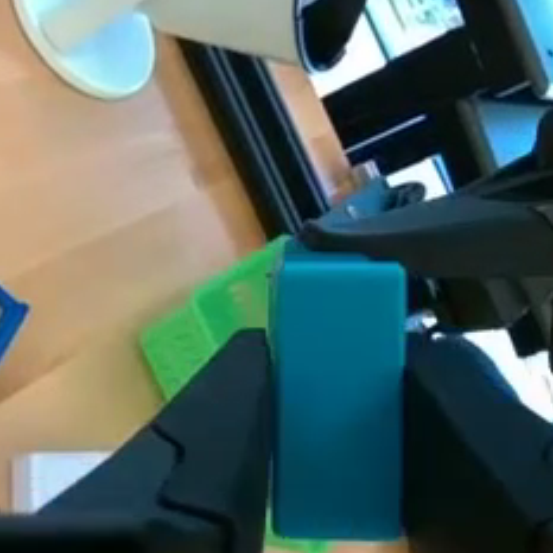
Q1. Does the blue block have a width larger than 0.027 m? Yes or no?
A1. No.

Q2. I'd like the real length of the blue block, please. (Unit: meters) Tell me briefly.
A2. Around 0.03 m, longest side.

